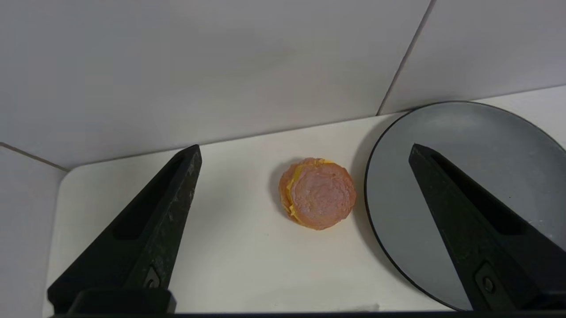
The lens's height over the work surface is 32.4 centimetres.
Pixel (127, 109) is 10.0 centimetres above the work surface.
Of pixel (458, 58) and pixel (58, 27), pixel (458, 58) is lower.
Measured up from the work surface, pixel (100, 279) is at 26.0 centimetres.
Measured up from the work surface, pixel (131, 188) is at 0.0 centimetres.
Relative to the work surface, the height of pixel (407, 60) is 10.3 centimetres.
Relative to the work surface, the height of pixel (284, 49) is 14.3 centimetres.
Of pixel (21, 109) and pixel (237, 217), pixel (21, 109) is higher.
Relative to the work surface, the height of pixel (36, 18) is 20.6 centimetres.
